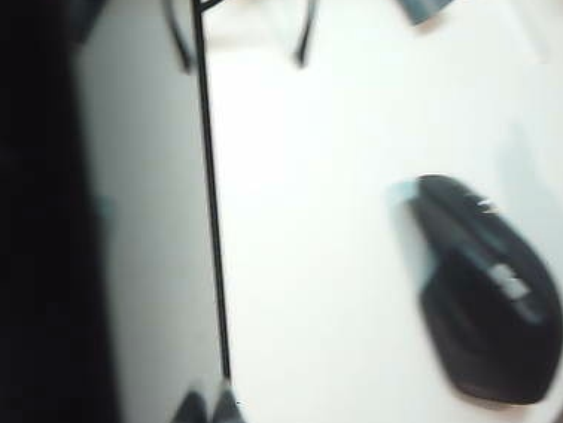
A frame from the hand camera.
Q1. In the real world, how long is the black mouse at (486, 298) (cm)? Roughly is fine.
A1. around 10 cm

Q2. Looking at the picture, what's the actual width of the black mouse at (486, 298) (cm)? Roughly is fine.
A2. Somewhere near 6 cm.

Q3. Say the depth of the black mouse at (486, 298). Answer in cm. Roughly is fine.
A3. Close to 32 cm.

